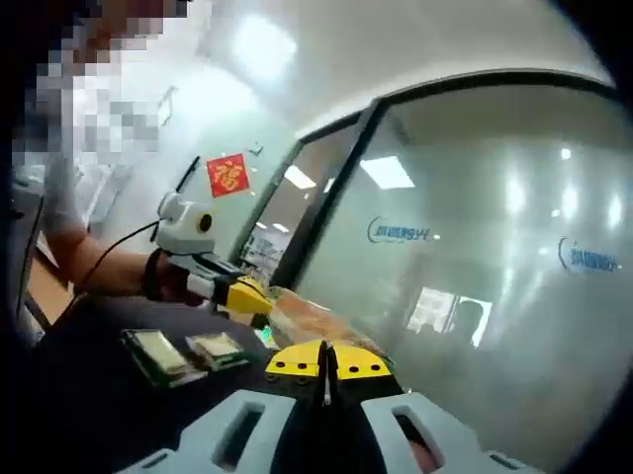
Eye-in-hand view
Input: Less than 2.2 ft between the lens and the spot at (x=173, y=178)? (yes/no)
Output: No.
Input: Give the 3D distance separating the spot at (x=281, y=94) and the spot at (x=173, y=178). (in feet) Number only.
Output: 4.2
Input: From where this photo was taken, how far away is the spot at (x=387, y=218) (feet)? Number only.
Output: 2.4
Input: The spot at (x=339, y=125) nearer to the lens than the spot at (x=347, y=289)? (yes/no)
Output: No.
